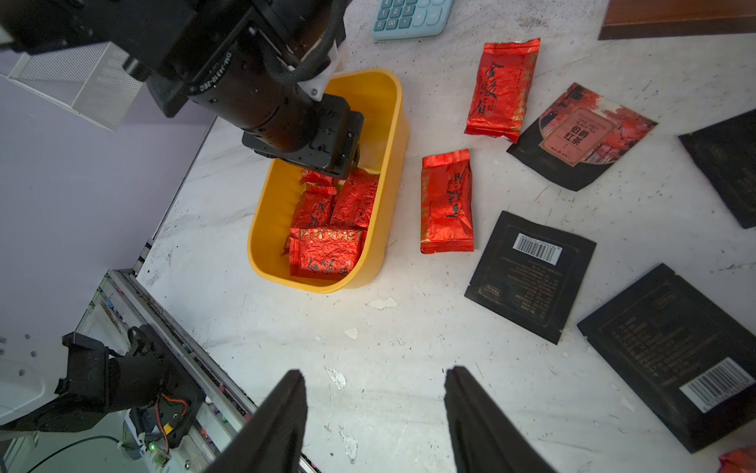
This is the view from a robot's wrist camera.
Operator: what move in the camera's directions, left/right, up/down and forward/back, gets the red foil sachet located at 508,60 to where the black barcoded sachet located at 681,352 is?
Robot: 3.1 in right, 9.6 in down, 3.4 in back.
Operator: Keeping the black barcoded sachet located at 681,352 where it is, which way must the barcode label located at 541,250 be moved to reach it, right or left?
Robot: Right.
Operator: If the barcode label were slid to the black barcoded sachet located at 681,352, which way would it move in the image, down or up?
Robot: Down.
